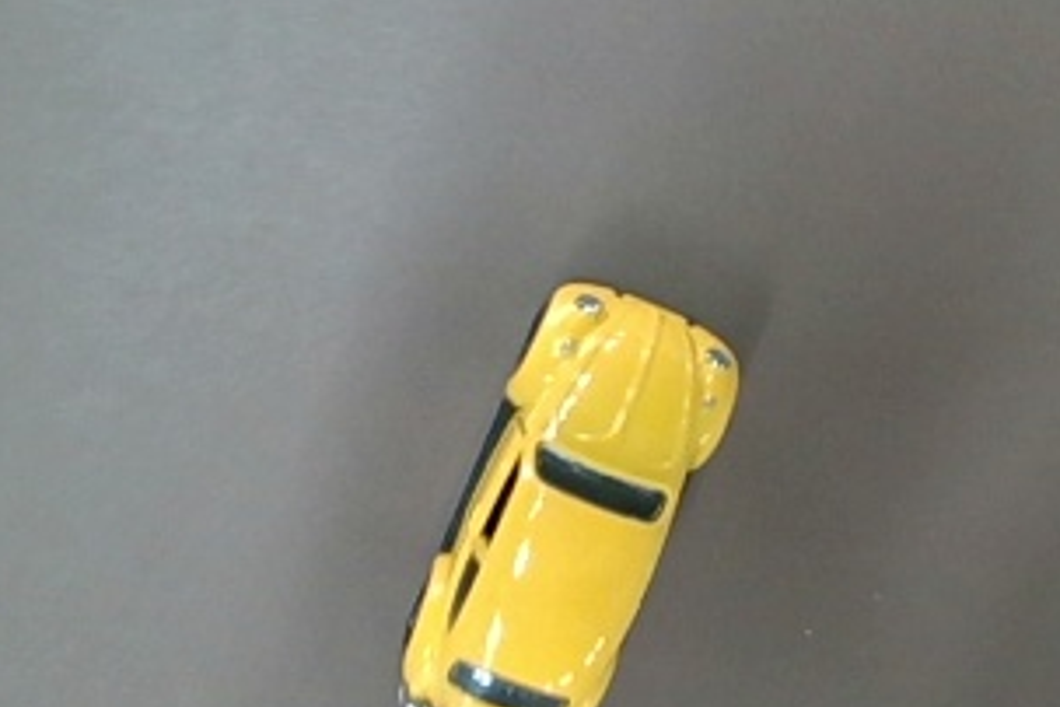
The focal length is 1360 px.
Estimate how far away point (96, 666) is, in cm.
30.7
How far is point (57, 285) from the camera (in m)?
0.295
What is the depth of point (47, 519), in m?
0.301
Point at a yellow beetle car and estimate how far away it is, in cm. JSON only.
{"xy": [613, 414], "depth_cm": 28.5}
